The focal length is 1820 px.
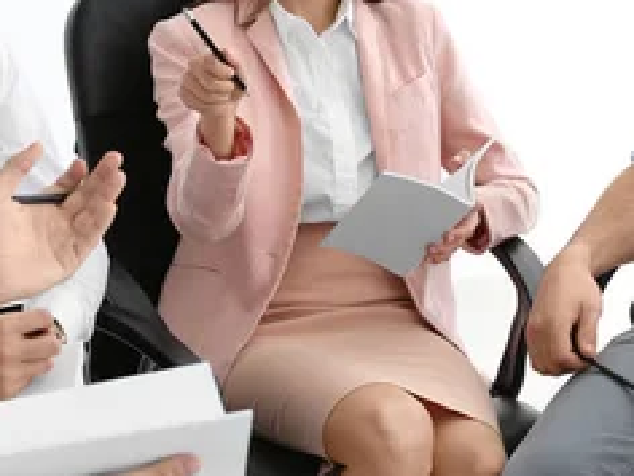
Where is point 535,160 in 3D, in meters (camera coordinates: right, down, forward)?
(0.64, -0.23, 5.27)

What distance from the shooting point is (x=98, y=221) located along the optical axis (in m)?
1.89

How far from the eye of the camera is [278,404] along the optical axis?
237cm

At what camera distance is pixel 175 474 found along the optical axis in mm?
1594

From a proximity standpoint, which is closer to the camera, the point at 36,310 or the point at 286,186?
the point at 36,310

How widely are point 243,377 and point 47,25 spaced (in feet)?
7.45

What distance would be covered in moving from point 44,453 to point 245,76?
3.88 ft

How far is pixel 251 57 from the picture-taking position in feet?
8.66

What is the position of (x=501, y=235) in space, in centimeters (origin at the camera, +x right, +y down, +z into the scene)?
(26, 0, 257)

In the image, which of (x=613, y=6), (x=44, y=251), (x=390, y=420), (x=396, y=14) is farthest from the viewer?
(x=613, y=6)

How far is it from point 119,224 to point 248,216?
21 cm

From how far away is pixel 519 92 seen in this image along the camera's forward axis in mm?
5210

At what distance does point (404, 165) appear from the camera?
2633 mm

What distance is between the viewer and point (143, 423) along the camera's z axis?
161 centimetres

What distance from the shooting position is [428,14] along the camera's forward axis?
2743 millimetres

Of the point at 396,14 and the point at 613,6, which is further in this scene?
the point at 613,6

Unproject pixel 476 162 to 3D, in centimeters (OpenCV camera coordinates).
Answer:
(22, -10, 252)

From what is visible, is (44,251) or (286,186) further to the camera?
(286,186)

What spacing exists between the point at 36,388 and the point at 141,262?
0.49 meters

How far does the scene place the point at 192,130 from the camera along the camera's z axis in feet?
8.18

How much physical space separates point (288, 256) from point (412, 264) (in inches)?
7.6

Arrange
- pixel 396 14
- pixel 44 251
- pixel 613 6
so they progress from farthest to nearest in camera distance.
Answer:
1. pixel 613 6
2. pixel 396 14
3. pixel 44 251

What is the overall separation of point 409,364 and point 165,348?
0.35m
